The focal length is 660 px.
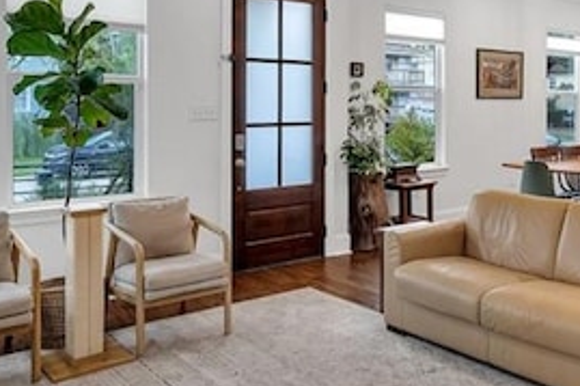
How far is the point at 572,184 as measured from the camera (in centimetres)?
670

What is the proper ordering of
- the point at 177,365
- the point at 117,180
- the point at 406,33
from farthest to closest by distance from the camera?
the point at 406,33
the point at 117,180
the point at 177,365

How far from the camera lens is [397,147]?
6542 mm

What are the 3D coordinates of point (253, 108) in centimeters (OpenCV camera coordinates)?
(-28, -72, 570)

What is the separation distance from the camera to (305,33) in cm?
585

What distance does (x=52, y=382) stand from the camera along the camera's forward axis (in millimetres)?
3780

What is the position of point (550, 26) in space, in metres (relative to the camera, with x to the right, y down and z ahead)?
(3.34, -2.13, 7.86)

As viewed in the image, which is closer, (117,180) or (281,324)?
(281,324)

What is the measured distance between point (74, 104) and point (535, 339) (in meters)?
3.01

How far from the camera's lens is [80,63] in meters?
4.25

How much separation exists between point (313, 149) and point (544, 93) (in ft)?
11.9

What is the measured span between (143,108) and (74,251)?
5.09 ft

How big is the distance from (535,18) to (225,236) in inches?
214

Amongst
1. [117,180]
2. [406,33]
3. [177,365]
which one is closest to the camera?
[177,365]

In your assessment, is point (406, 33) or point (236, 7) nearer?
point (236, 7)

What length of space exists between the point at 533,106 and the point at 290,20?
145 inches

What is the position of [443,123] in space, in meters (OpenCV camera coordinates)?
(1.70, -0.76, 7.15)

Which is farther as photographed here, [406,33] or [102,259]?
[406,33]

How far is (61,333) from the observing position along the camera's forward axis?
4.21 metres

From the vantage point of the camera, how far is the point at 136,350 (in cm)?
403

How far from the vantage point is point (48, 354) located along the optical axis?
13.7 feet

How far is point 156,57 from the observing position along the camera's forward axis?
17.0 feet

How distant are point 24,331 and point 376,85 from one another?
150 inches
